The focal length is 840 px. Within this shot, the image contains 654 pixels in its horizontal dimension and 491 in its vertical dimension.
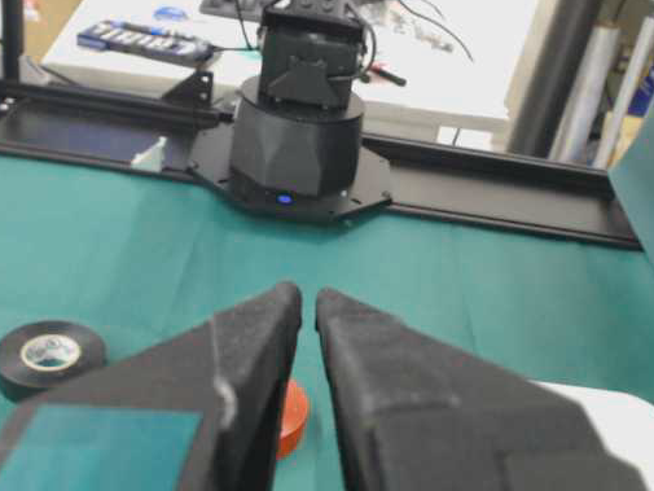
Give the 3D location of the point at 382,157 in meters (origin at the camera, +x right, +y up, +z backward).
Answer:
(0.065, 0.102, -0.982)

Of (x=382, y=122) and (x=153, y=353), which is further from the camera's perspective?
(x=382, y=122)

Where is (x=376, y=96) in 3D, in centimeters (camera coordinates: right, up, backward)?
(7.6, 23.0, -130.7)

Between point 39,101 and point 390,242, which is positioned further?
point 39,101

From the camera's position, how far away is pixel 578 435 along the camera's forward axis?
8.3cm

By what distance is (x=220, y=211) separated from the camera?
2.623ft

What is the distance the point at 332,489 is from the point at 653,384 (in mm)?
308

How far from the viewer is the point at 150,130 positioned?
0.935 m

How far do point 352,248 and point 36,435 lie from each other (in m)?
0.699

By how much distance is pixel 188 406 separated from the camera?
91mm

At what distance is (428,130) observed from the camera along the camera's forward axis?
1.318 meters

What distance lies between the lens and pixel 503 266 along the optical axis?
0.798 meters

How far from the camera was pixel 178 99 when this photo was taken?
3.251 feet

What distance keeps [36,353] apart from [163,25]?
37.12 inches

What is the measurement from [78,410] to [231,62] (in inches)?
47.85

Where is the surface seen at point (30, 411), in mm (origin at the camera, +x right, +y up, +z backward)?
(-32, -18, -90)

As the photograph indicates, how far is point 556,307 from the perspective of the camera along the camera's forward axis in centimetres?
74.9

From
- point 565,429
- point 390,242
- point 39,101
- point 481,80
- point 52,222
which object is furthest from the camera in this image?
point 481,80

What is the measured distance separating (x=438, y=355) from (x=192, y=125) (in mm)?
884

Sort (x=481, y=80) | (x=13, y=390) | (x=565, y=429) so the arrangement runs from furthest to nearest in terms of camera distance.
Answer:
(x=481, y=80), (x=13, y=390), (x=565, y=429)

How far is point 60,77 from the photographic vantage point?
3.369 feet

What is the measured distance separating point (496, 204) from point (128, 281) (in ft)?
1.403

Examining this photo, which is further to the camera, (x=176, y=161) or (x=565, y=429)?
(x=176, y=161)
